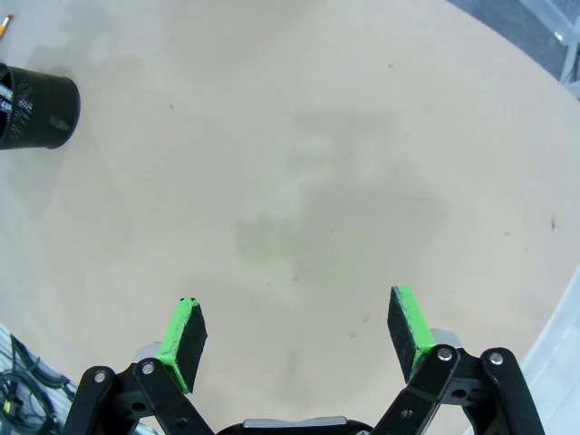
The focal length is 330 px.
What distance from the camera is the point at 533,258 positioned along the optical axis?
279mm

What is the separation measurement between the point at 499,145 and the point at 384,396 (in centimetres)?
28.5

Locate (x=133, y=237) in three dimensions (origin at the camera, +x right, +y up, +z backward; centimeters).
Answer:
(-15.5, -1.3, -29.9)

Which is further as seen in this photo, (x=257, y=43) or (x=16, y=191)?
(x=16, y=191)

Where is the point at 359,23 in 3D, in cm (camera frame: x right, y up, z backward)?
(6.0, 17.7, -24.8)

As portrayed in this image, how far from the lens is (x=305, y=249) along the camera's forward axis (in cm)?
29.0

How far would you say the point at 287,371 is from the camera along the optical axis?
31.7 centimetres

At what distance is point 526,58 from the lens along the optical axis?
0.786ft

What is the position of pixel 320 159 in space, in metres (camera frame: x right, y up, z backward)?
(0.025, 0.055, -0.275)

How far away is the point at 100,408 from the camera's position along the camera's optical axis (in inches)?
2.76

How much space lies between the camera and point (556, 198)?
265mm

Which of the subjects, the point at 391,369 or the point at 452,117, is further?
the point at 391,369

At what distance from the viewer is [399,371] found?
1.018ft

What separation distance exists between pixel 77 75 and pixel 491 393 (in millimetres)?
402

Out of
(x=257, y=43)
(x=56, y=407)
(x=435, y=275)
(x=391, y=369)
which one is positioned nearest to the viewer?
(x=257, y=43)

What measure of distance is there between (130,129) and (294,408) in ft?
1.106

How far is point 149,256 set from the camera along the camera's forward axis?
0.301 m

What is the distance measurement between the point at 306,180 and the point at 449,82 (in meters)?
0.159

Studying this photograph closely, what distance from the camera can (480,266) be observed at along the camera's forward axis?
28.4 cm

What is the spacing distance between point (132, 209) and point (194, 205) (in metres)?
0.066

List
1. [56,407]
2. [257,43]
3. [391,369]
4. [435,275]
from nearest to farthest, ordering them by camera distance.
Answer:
[257,43] < [435,275] < [391,369] < [56,407]

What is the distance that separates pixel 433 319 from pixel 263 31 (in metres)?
0.315

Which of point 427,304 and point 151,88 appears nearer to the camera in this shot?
point 151,88
